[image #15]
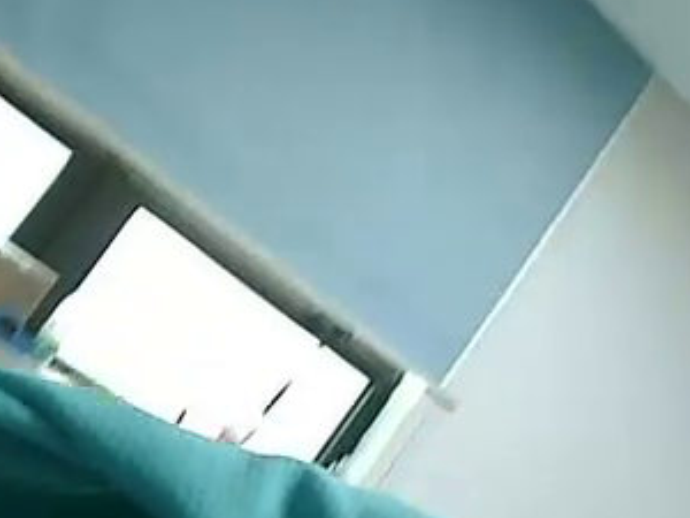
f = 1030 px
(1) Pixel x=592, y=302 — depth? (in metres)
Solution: 2.94
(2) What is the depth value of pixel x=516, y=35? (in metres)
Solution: 2.77
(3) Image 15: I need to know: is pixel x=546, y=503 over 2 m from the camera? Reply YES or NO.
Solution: YES
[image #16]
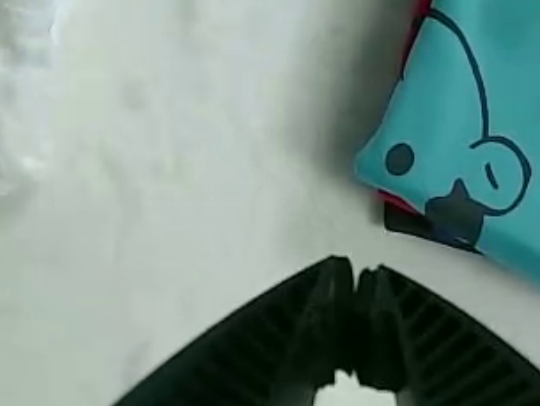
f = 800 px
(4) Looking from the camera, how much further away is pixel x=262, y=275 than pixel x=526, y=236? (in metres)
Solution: 0.04
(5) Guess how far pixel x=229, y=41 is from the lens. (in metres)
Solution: 0.33
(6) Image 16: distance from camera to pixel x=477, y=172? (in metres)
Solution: 0.27
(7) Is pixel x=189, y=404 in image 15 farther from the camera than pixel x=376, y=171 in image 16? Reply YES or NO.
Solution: YES
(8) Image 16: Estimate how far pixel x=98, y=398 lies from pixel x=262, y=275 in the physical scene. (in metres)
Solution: 0.07
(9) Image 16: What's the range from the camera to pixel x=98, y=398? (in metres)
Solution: 0.31
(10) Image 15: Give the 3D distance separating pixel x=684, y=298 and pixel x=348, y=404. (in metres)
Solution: 1.09
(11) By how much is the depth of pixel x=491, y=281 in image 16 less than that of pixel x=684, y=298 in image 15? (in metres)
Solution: 2.71
